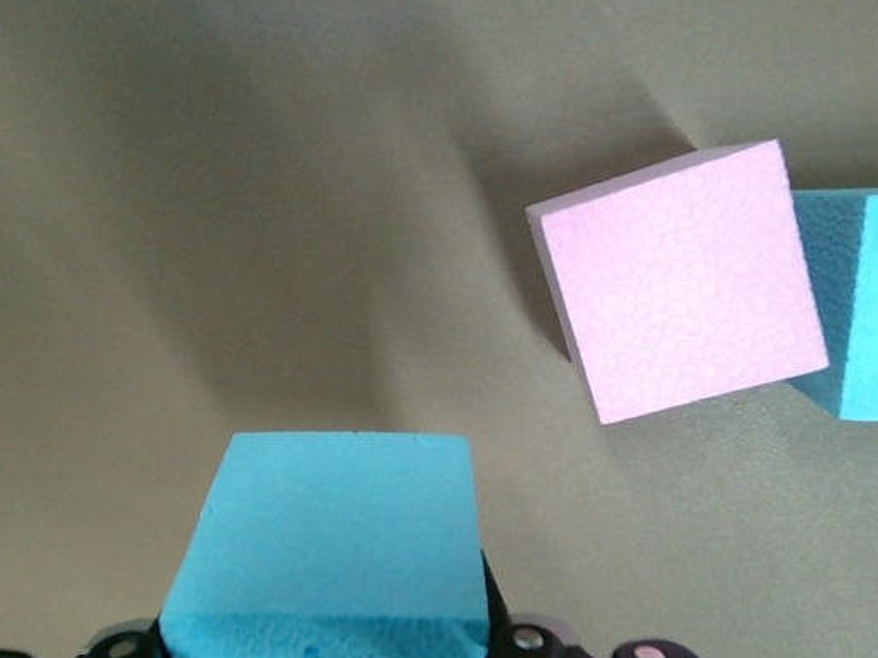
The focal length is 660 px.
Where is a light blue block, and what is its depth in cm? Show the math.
Location: (863, 234)
Opposite edges: (859, 190), (859, 419)
Span in pixels = 419 - 190 = 229 px
Actual span ≈ 5.9 cm
Distance = focal length × actual span / span in pixels = 660 × 5.9 / 229 = 17.0 cm
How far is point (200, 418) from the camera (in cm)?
26.8
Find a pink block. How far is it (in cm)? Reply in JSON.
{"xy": [675, 260], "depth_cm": 16.6}
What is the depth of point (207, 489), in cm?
27.5
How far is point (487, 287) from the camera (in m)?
0.24
